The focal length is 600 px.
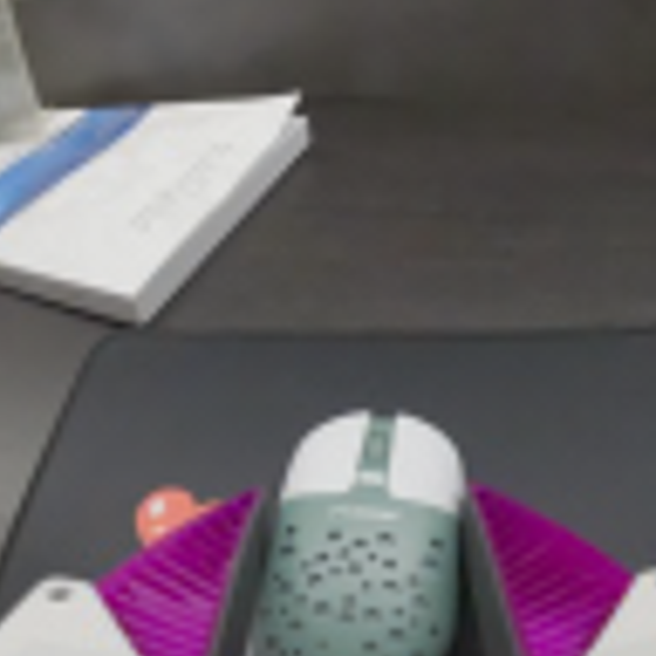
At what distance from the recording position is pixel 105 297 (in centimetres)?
29.8

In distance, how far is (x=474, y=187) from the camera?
390 mm

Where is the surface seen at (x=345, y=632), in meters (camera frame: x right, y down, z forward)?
(0.004, 0.082, 0.146)

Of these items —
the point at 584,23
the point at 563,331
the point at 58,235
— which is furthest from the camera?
the point at 584,23

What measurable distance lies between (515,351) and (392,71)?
0.33m

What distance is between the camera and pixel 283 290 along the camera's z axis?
12.64 inches

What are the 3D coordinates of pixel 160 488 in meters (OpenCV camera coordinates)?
(-0.067, 0.065, 0.227)

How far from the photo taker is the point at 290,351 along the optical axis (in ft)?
0.92

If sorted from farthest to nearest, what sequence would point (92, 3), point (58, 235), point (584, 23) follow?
1. point (92, 3)
2. point (584, 23)
3. point (58, 235)

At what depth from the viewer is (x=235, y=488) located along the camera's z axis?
0.738ft

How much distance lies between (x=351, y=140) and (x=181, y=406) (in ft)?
0.94

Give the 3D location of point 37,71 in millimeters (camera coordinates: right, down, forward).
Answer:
(-305, -256, 525)

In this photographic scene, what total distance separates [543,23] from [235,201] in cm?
31.1

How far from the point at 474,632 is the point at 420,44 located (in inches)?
17.94

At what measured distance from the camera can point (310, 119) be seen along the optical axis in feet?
1.64

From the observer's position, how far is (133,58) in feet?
1.67

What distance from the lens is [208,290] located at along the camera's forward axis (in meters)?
0.33

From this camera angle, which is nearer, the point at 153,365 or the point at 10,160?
the point at 153,365

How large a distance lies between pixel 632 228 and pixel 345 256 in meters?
0.18

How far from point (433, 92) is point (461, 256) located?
238 millimetres

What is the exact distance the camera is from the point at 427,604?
151 mm

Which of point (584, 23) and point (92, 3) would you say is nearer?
point (584, 23)

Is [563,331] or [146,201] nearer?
[563,331]
